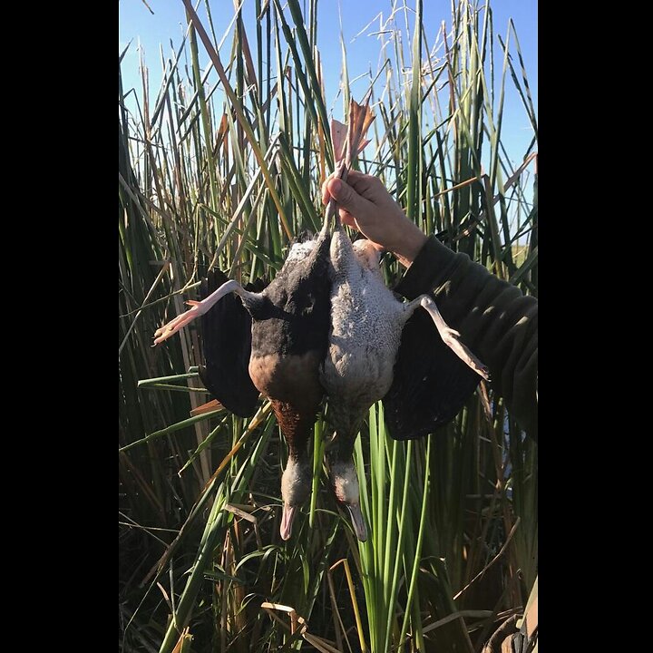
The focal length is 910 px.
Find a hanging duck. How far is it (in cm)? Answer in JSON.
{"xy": [379, 348], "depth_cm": 106.3}
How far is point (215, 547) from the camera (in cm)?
119.2
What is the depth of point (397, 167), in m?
1.16
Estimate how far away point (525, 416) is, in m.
1.18
